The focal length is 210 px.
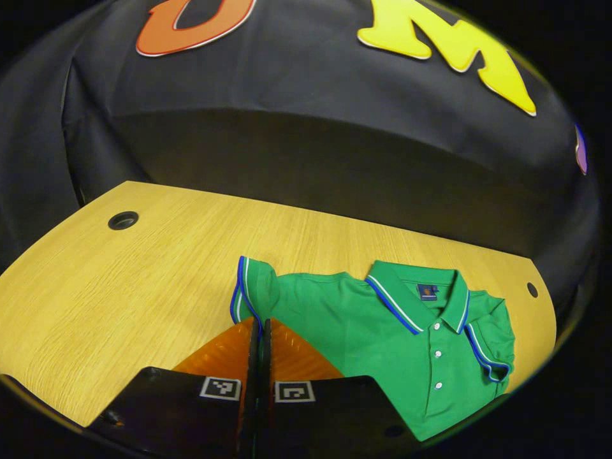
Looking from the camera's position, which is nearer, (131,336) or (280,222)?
(131,336)

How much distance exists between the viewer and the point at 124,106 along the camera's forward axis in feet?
0.627

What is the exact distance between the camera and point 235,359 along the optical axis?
0.246 feet

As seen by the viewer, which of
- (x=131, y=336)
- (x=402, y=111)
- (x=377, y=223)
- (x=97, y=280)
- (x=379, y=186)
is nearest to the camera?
(x=131, y=336)

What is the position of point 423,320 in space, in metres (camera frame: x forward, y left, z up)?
(0.178, -0.136, -0.109)

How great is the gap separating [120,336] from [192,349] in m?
0.079

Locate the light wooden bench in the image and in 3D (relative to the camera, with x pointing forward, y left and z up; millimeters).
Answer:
(116, 280), at (151, 213, -68)

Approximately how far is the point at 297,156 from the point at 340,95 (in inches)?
4.75

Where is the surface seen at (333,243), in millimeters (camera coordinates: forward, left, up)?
(280, -39, -22)

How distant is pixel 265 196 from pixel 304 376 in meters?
0.302

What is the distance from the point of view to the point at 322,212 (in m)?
0.346

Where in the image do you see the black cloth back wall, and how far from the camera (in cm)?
[306, 146], 26.6 cm

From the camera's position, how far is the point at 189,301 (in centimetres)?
16.4

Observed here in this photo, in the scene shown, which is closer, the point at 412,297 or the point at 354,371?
the point at 354,371

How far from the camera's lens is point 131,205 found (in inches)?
10.59

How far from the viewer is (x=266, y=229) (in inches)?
11.07

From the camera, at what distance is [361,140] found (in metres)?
0.251

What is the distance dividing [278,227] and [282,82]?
0.239m

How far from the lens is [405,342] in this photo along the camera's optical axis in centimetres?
15.9

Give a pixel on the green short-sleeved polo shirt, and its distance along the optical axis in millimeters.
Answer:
(371,324), 176 millimeters
